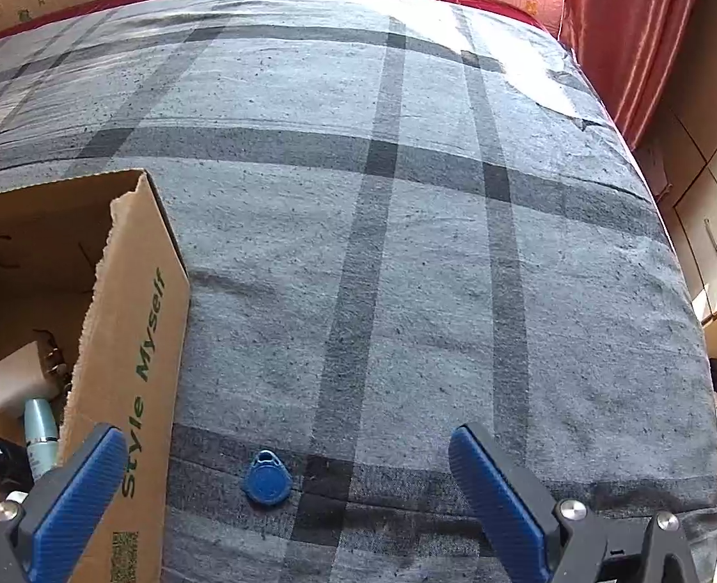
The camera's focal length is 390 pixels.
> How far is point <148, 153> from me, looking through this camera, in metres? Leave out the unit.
0.346
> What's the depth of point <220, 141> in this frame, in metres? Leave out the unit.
0.361
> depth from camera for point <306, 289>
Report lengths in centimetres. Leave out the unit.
27.7
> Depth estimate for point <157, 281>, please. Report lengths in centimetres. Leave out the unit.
20.0
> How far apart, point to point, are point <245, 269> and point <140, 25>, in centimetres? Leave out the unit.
63.3
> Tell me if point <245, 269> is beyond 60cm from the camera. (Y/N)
N
